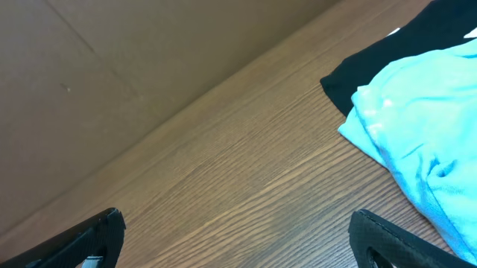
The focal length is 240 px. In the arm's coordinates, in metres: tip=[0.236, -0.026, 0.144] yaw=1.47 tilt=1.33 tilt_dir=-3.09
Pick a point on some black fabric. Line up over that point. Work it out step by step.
Black fabric: pixel (434, 32)
Where the gripper would land: below the image
Error right in the image ≈ 0.229 m
Error up in the image ≈ 0.307 m
Image right, in the arm's axes = (cos(yaw), sin(yaw)) = (cos(1.47), sin(1.47)) = (0.101, 0.995)
Image up, in the arm's axes = (-sin(yaw), cos(yaw)) = (-0.995, 0.101)
Move = error right * image right + error up * image up = 0.229 * (0.101, 0.995) + 0.307 * (-0.995, 0.101) = (-0.282, 0.259) m
New position = tip + move = (0.236, -0.026) + (-0.282, 0.259) = (-0.046, 0.233) m
Distance to move = sqrt((-0.282)^2 + 0.259^2) = 0.383 m
Lined up before moving (within 0.02 m)? 0.383 >= 0.02, so no
